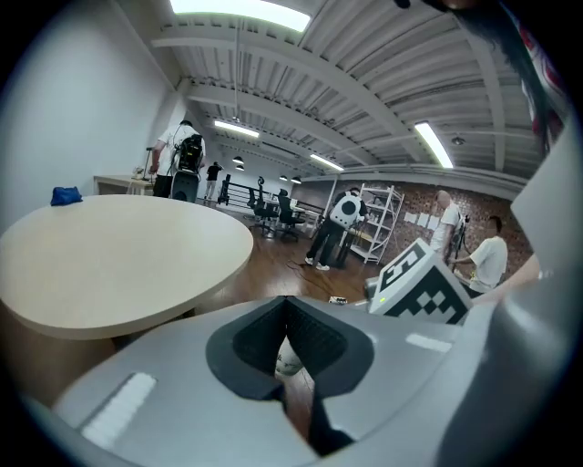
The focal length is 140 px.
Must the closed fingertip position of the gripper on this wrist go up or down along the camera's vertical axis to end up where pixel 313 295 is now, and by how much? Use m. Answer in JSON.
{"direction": "down", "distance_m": 0.662}

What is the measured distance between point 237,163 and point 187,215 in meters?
4.70

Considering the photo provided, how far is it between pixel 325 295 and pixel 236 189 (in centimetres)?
416.6

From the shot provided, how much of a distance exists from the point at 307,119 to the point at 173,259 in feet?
11.33

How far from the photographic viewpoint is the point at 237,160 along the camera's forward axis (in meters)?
4.30

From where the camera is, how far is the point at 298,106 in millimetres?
2219

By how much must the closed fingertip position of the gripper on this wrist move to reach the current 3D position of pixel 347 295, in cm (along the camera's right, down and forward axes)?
(75.6, 78.3, 150.6)

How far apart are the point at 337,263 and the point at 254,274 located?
1664mm

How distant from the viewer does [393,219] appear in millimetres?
2930

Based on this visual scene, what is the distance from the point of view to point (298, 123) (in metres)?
2.49

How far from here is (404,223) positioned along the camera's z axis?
108.13 inches

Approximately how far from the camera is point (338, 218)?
177.3 cm

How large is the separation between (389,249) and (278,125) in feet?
14.45

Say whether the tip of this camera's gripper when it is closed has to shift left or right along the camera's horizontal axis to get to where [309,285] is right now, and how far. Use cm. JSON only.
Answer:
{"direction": "right", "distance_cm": 24.4}

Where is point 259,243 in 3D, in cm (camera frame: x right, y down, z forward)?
(-54.1, 20.1, 244.6)

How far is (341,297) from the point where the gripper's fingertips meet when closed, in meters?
1.74

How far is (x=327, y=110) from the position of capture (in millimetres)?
2138

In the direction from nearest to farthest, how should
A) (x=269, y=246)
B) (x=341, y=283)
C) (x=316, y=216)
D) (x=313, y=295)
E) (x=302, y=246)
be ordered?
1. (x=313, y=295)
2. (x=341, y=283)
3. (x=269, y=246)
4. (x=302, y=246)
5. (x=316, y=216)

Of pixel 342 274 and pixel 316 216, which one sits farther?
pixel 316 216

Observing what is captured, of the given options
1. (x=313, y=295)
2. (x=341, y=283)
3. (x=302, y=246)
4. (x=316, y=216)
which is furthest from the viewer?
(x=316, y=216)

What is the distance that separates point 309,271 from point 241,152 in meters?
4.49

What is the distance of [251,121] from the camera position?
321.6cm

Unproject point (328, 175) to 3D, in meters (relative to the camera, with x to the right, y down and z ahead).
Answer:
(1.459, -2.092, 4.761)

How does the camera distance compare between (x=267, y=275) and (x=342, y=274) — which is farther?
(x=342, y=274)

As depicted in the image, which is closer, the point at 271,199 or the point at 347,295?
the point at 347,295

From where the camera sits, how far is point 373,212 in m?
3.24

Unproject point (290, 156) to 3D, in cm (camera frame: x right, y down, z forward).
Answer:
(4.1, -261.2, 438.3)
